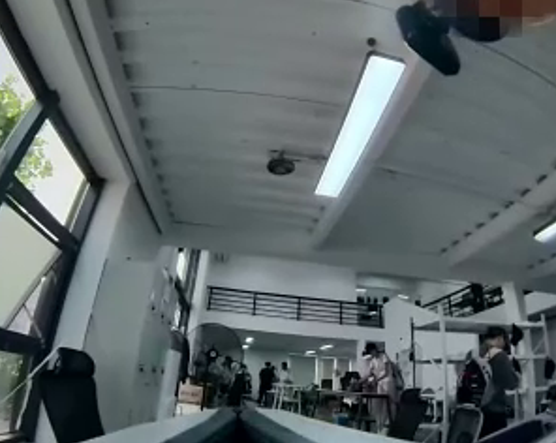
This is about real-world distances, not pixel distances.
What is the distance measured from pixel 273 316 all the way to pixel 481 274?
340.5 cm

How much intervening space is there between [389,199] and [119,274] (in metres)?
2.592

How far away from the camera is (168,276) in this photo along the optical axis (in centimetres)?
232.0

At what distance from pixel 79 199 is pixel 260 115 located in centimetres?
162.4

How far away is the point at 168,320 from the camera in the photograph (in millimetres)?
2259

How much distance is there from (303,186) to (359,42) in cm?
142.8

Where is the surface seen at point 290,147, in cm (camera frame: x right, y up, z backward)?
(10.5, 61.2, -235.8)

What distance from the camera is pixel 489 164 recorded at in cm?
230.0

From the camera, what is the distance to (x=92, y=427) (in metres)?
1.090

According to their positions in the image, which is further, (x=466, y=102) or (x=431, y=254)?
(x=431, y=254)

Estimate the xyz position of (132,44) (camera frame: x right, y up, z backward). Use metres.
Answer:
(-0.871, 1.170, -1.553)

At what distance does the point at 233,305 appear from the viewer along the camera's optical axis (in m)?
4.777

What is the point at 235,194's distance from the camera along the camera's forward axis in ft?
9.543

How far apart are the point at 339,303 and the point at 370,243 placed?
74.28 inches

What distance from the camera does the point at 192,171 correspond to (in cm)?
263.0

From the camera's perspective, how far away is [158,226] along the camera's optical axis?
3.128 metres

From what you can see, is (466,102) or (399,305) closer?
(466,102)

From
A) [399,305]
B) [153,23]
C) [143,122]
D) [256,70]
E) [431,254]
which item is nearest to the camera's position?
[153,23]

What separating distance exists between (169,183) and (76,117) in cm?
121.7

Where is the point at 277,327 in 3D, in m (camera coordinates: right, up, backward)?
(0.014, -1.826, -4.668)

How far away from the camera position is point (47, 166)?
1.601 metres

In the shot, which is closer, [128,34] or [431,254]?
[128,34]

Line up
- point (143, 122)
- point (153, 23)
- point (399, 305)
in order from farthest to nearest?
1. point (399, 305)
2. point (143, 122)
3. point (153, 23)
